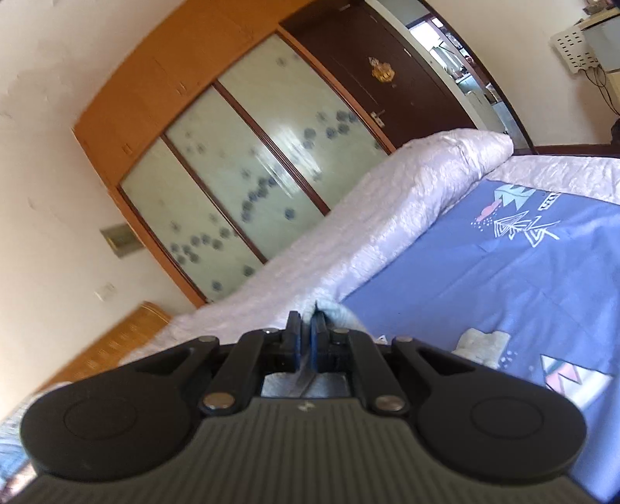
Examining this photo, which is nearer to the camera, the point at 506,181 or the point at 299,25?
the point at 506,181

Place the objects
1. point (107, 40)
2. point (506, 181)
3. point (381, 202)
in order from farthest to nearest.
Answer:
point (107, 40) → point (381, 202) → point (506, 181)

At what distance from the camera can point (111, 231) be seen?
191.0 centimetres

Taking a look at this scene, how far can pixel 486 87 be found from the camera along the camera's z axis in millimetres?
2154

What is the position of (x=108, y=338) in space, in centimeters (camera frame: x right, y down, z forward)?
(-111.7, 51.7, 129.8)

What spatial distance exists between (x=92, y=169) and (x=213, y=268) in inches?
59.42

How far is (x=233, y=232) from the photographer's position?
2.266 metres

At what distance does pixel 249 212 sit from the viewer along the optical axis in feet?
7.354

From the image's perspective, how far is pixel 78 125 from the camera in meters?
1.914

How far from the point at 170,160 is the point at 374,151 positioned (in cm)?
162.2

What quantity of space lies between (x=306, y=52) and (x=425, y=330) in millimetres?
2090

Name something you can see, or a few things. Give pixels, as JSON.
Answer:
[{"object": "pale pink quilt", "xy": [387, 202]}, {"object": "pants", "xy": [343, 316]}]

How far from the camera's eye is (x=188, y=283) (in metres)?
2.342

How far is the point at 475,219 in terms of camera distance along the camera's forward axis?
0.666 meters

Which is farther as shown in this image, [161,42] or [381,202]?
[161,42]

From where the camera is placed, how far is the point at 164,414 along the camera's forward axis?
0.157 feet

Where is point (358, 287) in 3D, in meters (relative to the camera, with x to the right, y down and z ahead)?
(0.163, 0.125, 0.874)

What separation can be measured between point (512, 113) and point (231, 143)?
2.083 m
